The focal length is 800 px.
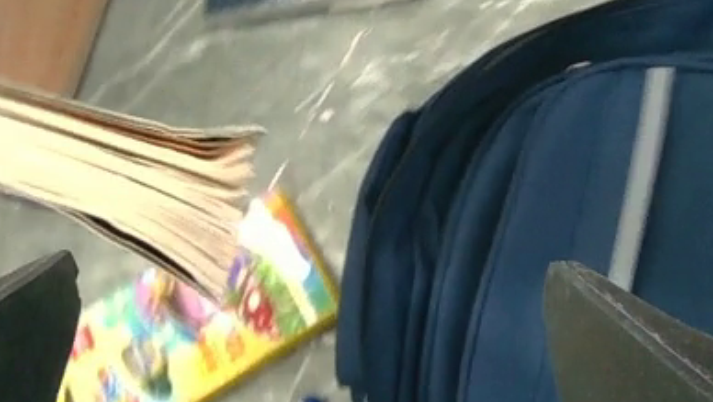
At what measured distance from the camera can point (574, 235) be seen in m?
0.362

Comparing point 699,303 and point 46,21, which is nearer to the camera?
point 699,303

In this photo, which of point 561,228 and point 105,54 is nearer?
point 561,228

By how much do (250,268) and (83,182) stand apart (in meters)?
0.308

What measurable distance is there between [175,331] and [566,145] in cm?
25.4

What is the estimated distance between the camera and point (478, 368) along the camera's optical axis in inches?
14.05

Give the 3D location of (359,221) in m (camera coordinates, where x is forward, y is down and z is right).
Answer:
(0.418, 0.010, 0.001)

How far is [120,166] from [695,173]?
272 millimetres

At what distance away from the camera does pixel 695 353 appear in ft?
0.320

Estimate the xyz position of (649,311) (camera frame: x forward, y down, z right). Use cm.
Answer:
(11.4, 1.6, 4.1)

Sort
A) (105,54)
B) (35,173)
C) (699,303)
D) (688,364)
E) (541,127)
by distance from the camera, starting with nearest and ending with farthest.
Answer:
1. (688,364)
2. (35,173)
3. (699,303)
4. (541,127)
5. (105,54)

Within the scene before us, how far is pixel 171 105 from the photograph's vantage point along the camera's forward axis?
0.554 meters

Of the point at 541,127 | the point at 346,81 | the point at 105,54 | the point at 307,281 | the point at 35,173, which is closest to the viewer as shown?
the point at 35,173

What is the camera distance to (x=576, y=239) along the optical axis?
1.184 ft

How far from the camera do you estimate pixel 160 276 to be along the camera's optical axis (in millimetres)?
493

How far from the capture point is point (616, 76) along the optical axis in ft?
1.243

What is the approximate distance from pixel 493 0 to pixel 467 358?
0.788 feet

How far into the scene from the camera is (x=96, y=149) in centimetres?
17.0

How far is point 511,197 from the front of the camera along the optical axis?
37.3 centimetres

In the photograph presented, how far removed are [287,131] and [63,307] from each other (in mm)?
381

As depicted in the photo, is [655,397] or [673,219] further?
[673,219]

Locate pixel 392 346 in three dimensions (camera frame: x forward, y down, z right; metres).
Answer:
(0.386, 0.069, 0.017)

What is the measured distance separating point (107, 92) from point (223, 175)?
0.431 m
